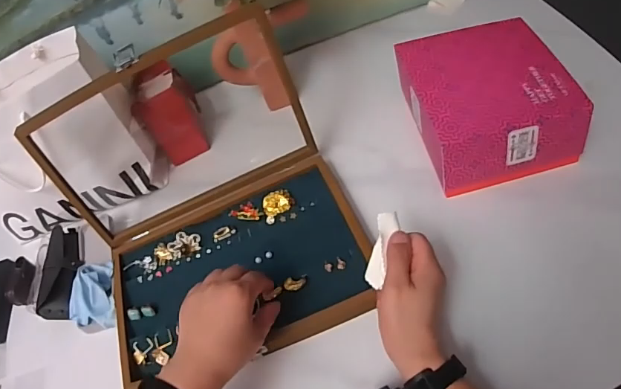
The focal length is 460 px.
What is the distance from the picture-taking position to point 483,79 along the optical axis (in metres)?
0.566

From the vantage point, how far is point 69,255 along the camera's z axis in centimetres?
68.1

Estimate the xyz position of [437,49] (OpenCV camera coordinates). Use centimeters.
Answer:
(19.1, -21.2, 63.1)

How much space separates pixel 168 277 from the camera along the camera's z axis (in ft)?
2.033

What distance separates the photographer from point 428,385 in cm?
39.1

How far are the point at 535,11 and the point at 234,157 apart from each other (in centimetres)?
69.5

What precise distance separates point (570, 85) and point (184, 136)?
628mm

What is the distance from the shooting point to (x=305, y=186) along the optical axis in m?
0.659

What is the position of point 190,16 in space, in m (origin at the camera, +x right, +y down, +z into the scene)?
(-0.228, -0.353, 0.826)

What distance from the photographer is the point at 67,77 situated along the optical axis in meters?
0.544

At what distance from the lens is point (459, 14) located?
87.3cm

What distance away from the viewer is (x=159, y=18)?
81.3 centimetres

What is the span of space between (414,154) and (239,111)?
355 millimetres

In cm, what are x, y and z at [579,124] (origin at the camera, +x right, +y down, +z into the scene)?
(35.4, -9.2, 51.6)

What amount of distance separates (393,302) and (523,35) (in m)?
0.459

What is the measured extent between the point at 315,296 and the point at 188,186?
1.083 ft

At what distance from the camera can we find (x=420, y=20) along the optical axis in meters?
0.885
